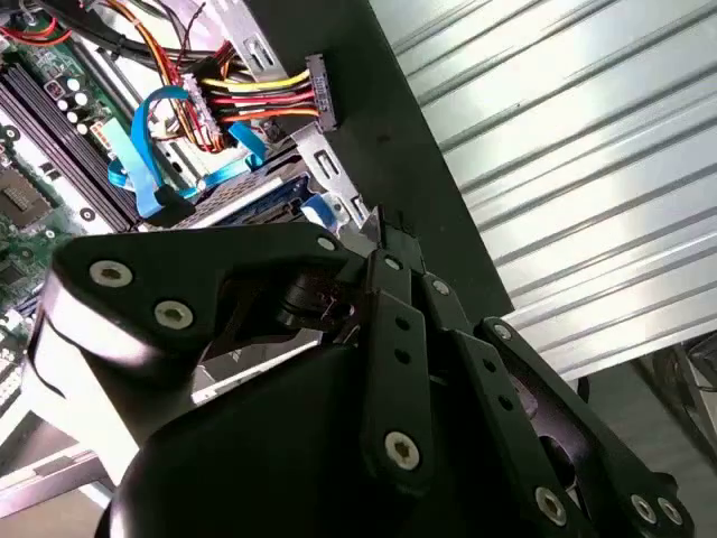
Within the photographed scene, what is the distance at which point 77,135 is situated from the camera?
0.32m

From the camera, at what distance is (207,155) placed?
340 millimetres

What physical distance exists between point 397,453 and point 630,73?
14.00 inches

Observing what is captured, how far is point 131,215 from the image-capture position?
348mm

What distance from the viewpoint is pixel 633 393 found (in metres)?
1.01

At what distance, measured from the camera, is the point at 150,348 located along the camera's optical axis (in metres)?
0.07

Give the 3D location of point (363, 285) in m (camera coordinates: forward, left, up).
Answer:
(0.112, -0.002, -0.005)

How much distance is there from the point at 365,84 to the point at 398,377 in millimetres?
117

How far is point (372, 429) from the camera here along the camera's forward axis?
65 mm

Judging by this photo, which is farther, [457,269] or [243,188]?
[243,188]

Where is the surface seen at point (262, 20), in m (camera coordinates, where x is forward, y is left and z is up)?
(0.148, 0.032, 0.083)

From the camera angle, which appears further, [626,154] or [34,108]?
[626,154]

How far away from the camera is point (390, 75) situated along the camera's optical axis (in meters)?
0.16

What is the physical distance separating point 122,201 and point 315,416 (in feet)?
1.09

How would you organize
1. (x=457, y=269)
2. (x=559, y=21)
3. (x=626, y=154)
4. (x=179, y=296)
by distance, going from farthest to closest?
(x=626, y=154) > (x=559, y=21) > (x=457, y=269) > (x=179, y=296)

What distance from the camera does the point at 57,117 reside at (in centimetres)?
30.9

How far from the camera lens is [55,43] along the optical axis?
0.914 feet

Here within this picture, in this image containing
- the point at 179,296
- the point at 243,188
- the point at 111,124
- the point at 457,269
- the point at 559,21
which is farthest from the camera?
the point at 559,21

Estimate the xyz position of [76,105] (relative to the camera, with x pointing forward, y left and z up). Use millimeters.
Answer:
(310, 198, 114)

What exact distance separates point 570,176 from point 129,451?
14.57 inches

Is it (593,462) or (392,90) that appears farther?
(392,90)

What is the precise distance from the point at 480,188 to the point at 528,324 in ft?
0.50
